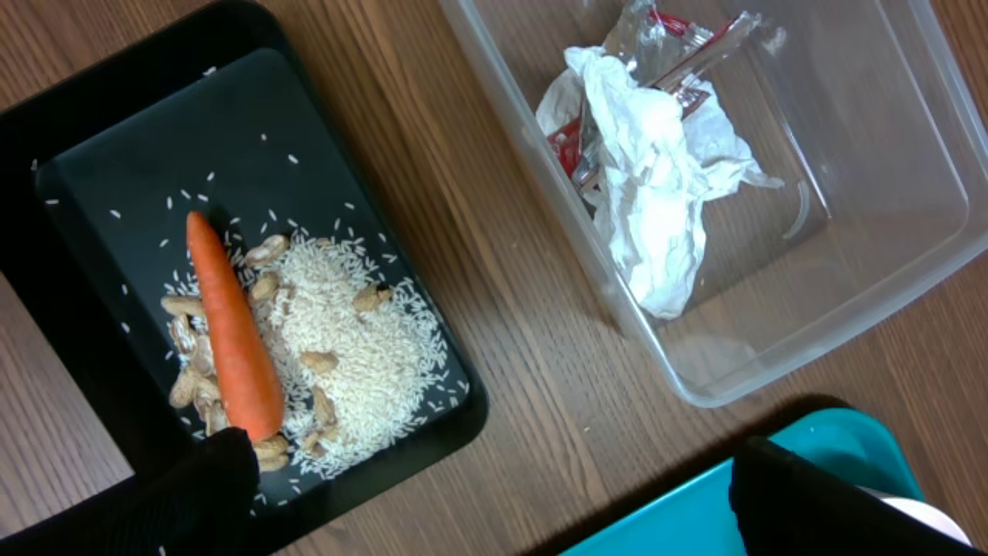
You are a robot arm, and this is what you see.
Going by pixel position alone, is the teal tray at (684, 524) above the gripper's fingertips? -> No.
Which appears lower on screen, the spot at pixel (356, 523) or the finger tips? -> The spot at pixel (356, 523) is lower in the camera image.
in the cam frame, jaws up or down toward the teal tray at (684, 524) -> In the camera picture, the vertical way to aim at the teal tray at (684, 524) is down.
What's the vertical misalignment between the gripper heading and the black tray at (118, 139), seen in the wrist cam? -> In the tool frame, the black tray at (118, 139)'s up/down displacement from the approach line is 1.8 centimetres up.
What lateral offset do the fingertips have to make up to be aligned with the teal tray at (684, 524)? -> The lateral shift required before the jaws line up with the teal tray at (684, 524) is 12.7 centimetres to the right.
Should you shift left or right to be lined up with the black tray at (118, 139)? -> To reach the black tray at (118, 139), the hand has to go left.
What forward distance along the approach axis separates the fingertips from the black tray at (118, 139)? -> Along where the gripper points, the separation between its tips and the black tray at (118, 139) is 22.6 centimetres.
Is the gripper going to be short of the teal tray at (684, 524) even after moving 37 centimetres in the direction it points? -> No
